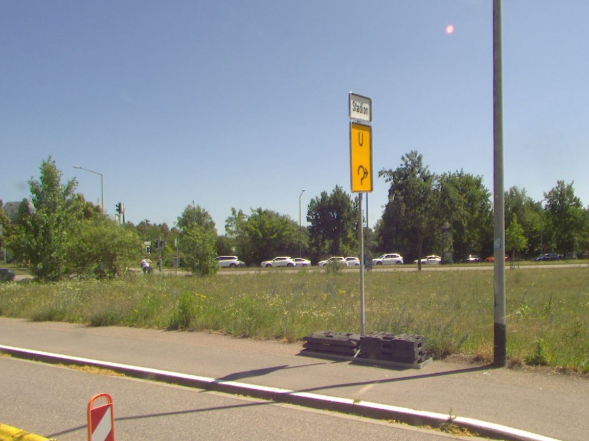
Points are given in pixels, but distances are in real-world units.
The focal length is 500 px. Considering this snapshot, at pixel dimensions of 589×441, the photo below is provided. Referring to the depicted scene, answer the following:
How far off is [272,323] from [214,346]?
104cm

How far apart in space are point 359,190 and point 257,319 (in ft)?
11.6

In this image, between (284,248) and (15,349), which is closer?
(15,349)

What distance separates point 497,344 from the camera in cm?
647

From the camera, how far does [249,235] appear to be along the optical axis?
71392mm

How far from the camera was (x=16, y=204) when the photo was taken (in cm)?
2490

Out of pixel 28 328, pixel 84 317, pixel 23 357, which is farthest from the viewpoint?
pixel 84 317

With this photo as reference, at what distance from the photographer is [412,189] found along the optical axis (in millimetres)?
44557

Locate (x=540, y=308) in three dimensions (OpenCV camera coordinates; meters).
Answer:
(5.89, 2.02, 11.49)

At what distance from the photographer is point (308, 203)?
70583 millimetres

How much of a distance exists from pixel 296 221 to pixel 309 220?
6581 millimetres

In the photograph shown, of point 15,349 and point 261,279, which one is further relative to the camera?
point 261,279

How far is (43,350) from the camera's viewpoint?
8.39 metres

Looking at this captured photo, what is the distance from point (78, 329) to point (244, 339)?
398cm

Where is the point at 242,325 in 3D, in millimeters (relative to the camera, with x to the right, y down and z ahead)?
(-946, 1853, 9111)

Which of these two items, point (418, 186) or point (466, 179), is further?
point (466, 179)

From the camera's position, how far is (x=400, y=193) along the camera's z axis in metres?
45.9

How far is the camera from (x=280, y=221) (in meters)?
68.6

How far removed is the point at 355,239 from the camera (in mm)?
72045

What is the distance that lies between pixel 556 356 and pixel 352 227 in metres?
65.2

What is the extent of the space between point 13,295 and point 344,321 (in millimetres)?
12348

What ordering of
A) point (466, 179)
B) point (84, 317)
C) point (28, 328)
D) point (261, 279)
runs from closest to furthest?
point (28, 328) < point (84, 317) < point (261, 279) < point (466, 179)

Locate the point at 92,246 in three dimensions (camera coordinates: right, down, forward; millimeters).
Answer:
(-10343, 1335, 26666)
